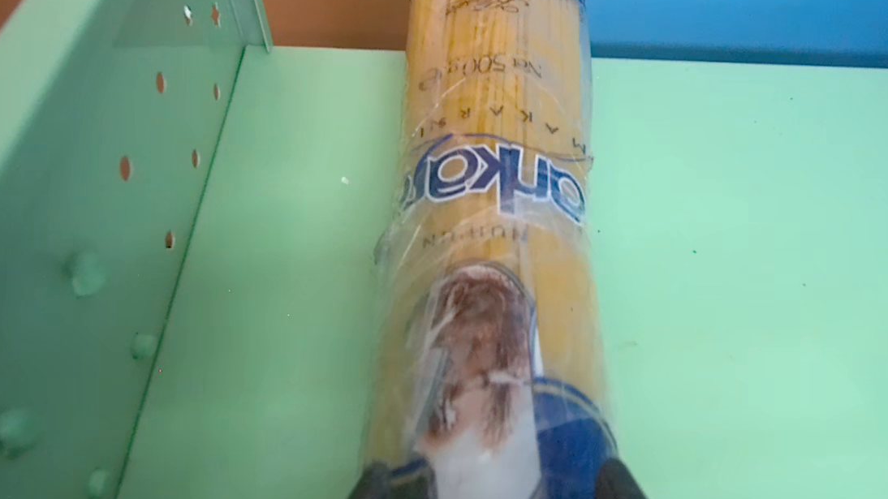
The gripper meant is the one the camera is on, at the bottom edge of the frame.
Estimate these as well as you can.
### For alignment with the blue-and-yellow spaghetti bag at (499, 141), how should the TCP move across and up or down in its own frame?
0.3 cm right / 2.5 cm up.

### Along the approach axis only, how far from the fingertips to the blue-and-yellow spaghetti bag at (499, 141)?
8.7 cm forward.

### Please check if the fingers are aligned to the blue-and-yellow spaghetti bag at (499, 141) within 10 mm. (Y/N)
N

